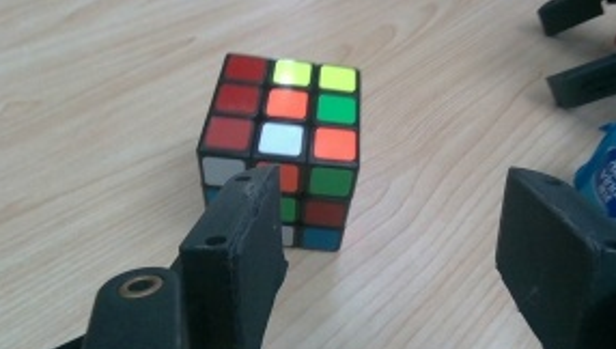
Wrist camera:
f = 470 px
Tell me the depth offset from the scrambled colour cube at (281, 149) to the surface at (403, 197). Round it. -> about 6 cm
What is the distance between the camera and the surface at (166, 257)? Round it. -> about 20 cm
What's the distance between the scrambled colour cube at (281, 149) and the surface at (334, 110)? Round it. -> about 3 cm
